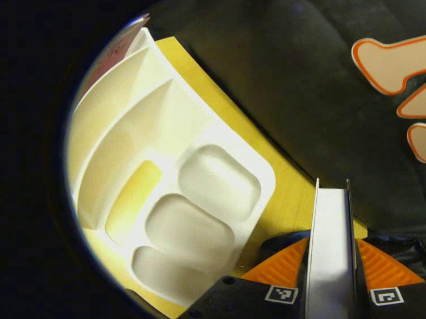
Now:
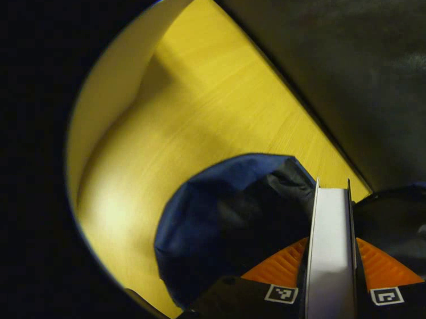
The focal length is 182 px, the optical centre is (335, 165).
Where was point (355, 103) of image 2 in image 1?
[342, 179]
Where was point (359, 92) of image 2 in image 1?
[344, 174]
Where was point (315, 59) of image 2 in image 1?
[312, 155]
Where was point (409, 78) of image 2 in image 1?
[375, 164]
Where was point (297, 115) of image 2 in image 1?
[303, 187]
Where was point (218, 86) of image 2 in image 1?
hidden
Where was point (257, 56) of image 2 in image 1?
[268, 147]
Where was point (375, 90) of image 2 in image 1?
[354, 172]
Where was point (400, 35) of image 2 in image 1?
[366, 141]
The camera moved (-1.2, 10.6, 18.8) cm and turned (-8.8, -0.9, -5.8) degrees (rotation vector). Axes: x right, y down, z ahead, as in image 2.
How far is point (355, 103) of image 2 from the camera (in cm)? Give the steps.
In image 1: (342, 179)
Lens distortion: too large to triangulate
Depth by eye ≈ 33.8 cm
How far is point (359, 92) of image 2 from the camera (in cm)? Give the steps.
In image 1: (344, 174)
Lens distortion: too large to triangulate
Depth by eye ≈ 31.1 cm
